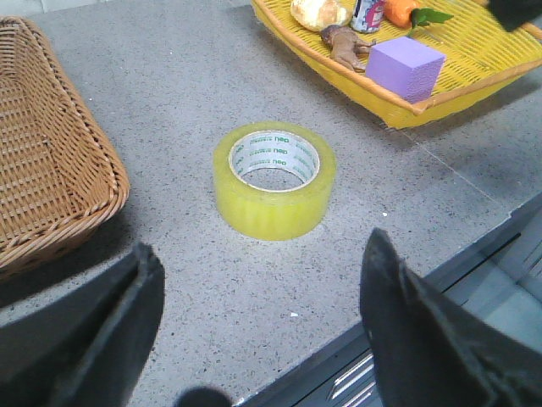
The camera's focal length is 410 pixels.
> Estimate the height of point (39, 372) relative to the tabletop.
232 millimeters
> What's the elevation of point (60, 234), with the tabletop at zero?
66 millimeters
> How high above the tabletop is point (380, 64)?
62 millimeters
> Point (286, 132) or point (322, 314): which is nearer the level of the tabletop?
point (322, 314)
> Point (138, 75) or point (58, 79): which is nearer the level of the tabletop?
point (138, 75)
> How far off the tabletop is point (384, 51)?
76 millimeters
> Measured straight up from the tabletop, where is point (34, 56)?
62 millimeters
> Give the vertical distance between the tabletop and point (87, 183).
35 millimeters
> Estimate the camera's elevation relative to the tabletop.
299 millimeters
